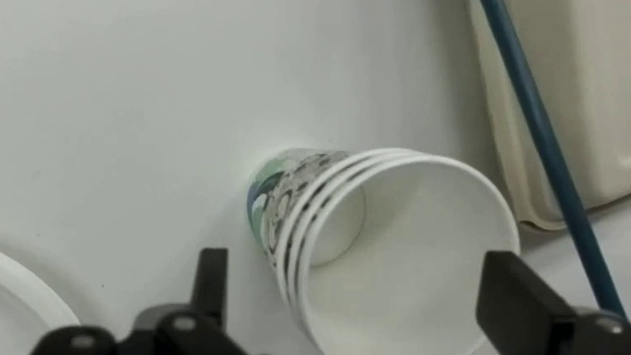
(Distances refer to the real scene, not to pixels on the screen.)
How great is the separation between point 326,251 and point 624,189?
15.5cm

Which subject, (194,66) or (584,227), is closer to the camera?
(584,227)

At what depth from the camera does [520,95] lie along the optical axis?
27.2cm

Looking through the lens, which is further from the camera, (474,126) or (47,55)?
(474,126)

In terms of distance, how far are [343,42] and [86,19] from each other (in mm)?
137

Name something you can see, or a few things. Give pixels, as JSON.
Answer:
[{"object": "dark cable", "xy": [535, 108]}]

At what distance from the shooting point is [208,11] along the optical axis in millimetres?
316

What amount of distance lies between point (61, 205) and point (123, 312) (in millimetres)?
69

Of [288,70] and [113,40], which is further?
[288,70]

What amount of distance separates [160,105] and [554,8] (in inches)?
7.66

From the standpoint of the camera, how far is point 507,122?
0.335m

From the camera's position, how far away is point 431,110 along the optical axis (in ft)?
1.219

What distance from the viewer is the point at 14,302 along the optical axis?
0.295m

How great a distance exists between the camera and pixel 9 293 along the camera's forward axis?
0.290 metres

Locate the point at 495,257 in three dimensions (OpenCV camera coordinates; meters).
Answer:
(0.045, 0.021, 0.161)

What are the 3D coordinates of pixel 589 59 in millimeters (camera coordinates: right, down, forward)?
(127, -55, 309)

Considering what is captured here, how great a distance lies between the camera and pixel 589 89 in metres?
0.312

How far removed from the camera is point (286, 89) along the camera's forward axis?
0.338 m
